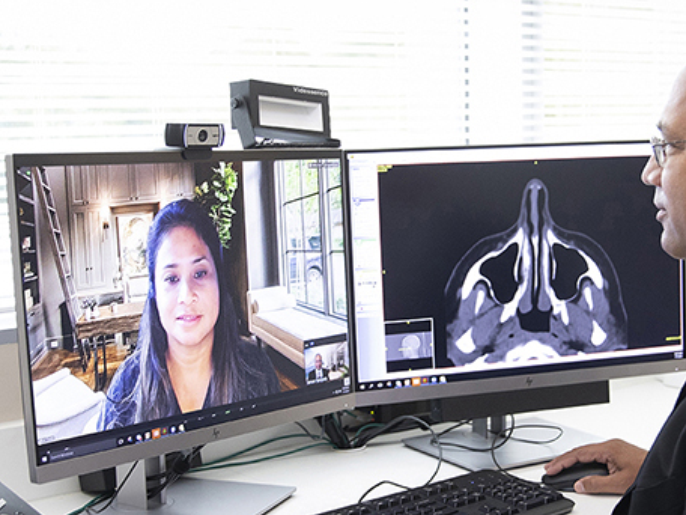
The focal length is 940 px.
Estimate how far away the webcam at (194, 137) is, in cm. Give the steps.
Edges: (164, 135), (224, 136)
True size ~ 8.9 cm
Size in the image = sqrt((224 - 164)**2 + (136 - 135)**2) = 60 px
Distance from the camera = focal length * true size / size in the image = 940 * 8.9 / 60 = 139.4 cm
